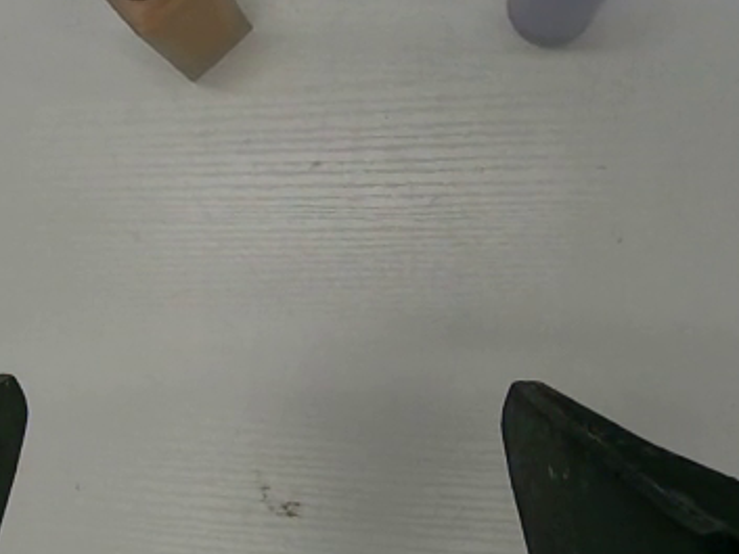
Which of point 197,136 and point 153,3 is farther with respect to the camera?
point 197,136

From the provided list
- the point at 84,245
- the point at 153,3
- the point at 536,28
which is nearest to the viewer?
the point at 153,3

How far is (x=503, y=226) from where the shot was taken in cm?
30.1

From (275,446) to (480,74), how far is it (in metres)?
0.156

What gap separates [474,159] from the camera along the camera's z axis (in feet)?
0.989

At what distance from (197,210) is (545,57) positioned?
0.138 m

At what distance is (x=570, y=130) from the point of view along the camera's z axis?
0.300 metres

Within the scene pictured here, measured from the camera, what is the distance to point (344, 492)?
304mm

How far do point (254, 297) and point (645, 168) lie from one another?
0.484ft

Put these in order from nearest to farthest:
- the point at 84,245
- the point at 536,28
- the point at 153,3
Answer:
1. the point at 153,3
2. the point at 536,28
3. the point at 84,245

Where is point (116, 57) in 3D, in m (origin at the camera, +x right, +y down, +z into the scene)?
(-0.097, -0.084, 0.307)

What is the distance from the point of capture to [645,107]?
29.9 centimetres

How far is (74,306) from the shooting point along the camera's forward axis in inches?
12.13

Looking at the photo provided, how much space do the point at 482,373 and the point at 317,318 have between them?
63 millimetres

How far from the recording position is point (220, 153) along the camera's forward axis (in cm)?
30.6

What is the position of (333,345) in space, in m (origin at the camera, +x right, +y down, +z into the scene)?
(-0.014, 0.026, 0.304)

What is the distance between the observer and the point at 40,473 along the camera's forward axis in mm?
309

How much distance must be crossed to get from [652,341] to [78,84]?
0.233 metres

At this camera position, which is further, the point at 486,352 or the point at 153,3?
the point at 486,352

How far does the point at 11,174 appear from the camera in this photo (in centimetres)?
30.9

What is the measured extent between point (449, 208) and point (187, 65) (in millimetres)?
106

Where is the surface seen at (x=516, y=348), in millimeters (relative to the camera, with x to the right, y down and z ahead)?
(52, 26, 301)

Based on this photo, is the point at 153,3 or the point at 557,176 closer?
the point at 153,3
